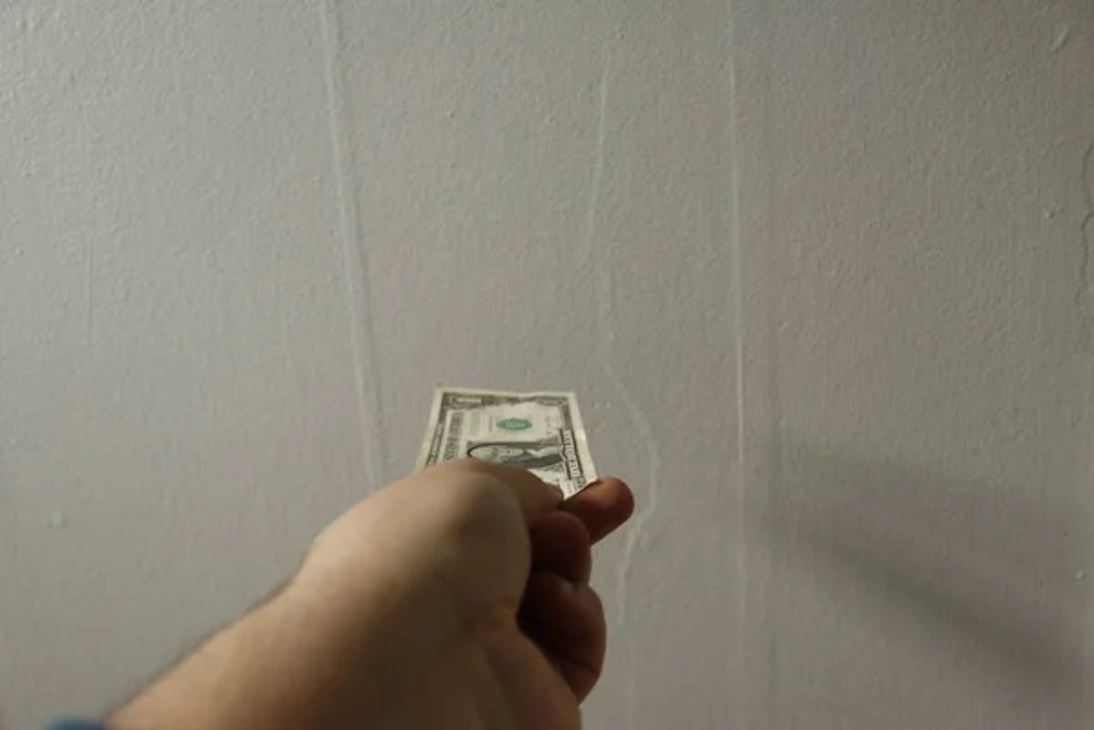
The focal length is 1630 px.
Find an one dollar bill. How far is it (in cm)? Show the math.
Location: (511, 433)
Endpoints: (429, 418), (588, 448)
Apparent size = √((588 - 429)² + (448 - 418)²) = 162 px
True size ≈ 6.7 cm
Depth = focal length × true size / apparent size = 1630 × 6.7 / 162 = 67.4 cm
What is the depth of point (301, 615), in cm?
48.8
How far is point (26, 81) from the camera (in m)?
0.69
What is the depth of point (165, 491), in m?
0.75
